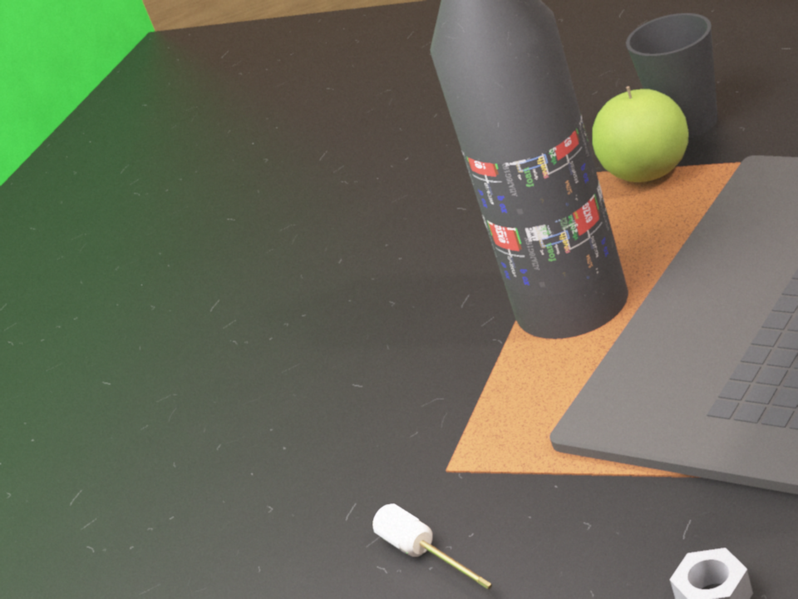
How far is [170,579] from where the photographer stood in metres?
1.097

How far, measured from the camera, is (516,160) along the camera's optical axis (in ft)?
3.610

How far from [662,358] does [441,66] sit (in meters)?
0.253

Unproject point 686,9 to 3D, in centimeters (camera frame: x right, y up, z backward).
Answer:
(28.2, 28.4, -156.9)

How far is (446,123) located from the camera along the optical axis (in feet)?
4.999

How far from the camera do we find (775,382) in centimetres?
105.3

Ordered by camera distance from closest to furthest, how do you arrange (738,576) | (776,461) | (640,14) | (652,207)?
(738,576) < (776,461) < (652,207) < (640,14)

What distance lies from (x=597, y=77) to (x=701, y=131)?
0.172 m

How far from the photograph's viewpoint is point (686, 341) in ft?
3.669

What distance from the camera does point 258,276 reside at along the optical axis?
1395mm

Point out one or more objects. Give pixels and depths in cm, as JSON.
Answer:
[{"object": "nut", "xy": [709, 573], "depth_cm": 94.0}, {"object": "cup", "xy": [679, 66], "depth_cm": 132.1}]

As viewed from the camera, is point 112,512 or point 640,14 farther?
point 640,14

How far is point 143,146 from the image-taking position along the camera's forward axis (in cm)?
168.8

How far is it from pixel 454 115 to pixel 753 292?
0.249 m

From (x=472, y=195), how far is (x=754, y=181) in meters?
0.257

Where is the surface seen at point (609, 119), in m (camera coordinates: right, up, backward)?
(0.171, 0.146, -1.296)

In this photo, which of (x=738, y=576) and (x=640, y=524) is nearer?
(x=738, y=576)

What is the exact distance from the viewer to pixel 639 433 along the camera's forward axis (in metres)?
1.053
